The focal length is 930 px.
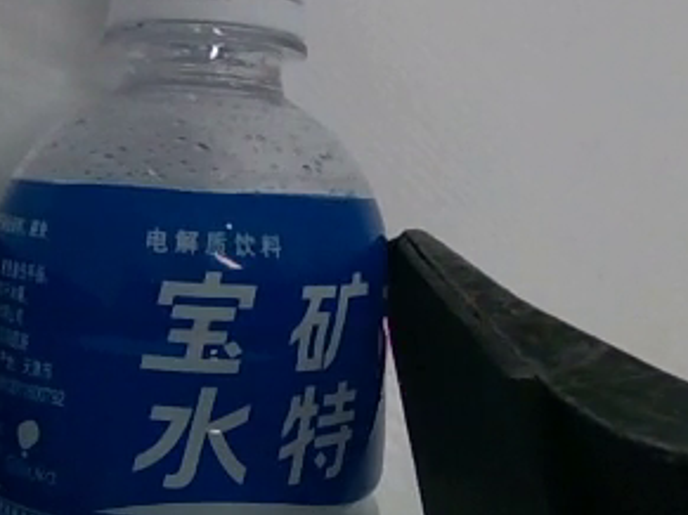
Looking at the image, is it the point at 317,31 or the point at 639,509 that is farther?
the point at 317,31

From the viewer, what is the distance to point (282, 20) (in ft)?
0.428

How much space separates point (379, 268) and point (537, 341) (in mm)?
34

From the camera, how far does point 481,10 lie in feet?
0.684

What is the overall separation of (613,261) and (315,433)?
0.139 meters

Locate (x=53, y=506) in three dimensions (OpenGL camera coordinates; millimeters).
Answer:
(-35, -30, -111)

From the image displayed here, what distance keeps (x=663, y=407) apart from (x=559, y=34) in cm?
15.4

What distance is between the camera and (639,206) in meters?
0.241

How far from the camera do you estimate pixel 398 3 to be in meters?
0.196

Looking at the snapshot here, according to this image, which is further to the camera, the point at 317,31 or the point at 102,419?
the point at 317,31

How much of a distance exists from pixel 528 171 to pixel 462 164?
19 millimetres

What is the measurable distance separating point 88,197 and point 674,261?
18.0 cm

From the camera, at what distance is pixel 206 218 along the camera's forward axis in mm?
111

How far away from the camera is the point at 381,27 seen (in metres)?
0.195

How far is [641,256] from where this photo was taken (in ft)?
0.797

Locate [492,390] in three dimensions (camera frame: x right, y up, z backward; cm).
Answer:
(1.5, -1.3, -10.0)

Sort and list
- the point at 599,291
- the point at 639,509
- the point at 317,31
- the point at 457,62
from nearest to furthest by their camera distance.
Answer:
1. the point at 639,509
2. the point at 317,31
3. the point at 457,62
4. the point at 599,291

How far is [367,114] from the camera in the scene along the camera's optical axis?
0.195 meters

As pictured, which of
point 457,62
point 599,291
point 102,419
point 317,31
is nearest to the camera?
point 102,419

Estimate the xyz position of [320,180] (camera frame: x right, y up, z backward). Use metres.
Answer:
(-0.003, 0.010, -0.122)

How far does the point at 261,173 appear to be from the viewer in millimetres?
116
